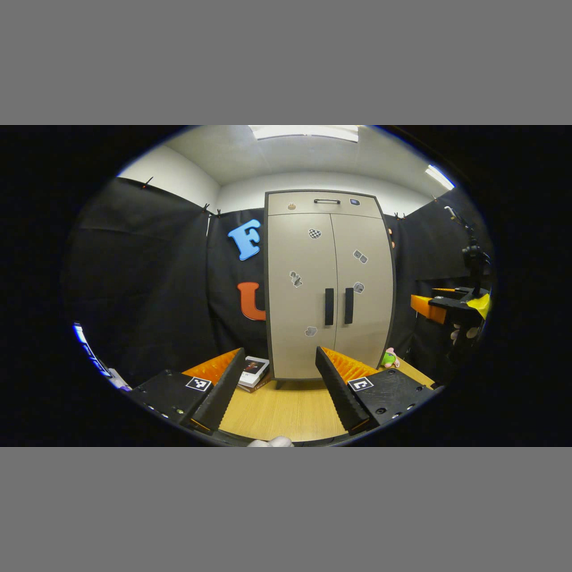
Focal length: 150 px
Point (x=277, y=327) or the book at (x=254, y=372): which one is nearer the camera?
Point (x=277, y=327), by the look of it.

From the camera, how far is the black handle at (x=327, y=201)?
It's about 47.3 cm away.

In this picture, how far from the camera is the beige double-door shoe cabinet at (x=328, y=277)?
About 47.7 cm from the camera.

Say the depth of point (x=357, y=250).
Point (x=357, y=250) sits about 47.0 cm away.

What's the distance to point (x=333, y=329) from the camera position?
Depth: 48.5 cm.

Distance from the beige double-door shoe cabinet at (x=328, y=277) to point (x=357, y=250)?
My estimate is 16.6 cm.

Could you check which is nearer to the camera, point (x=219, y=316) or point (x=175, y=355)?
Point (x=175, y=355) sits closer.

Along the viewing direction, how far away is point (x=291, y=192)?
Roughly 48.8 cm.

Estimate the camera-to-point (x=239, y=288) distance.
The depth is 96.8 cm.

